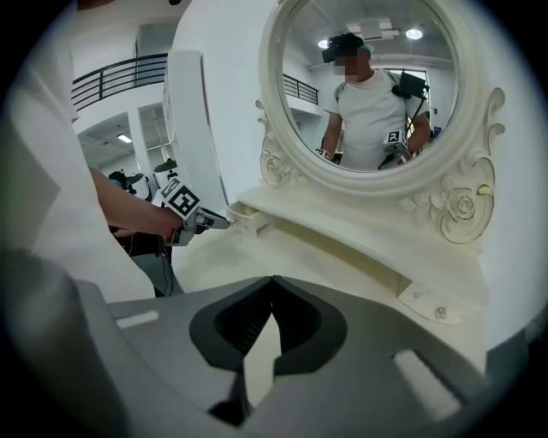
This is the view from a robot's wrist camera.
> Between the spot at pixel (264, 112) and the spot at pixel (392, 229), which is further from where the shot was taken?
The spot at pixel (264, 112).
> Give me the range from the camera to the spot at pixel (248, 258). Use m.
Roughly 0.343 m.
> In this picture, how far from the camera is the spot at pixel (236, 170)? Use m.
Roughly 0.811 m.
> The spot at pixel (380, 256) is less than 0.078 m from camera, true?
Nope.
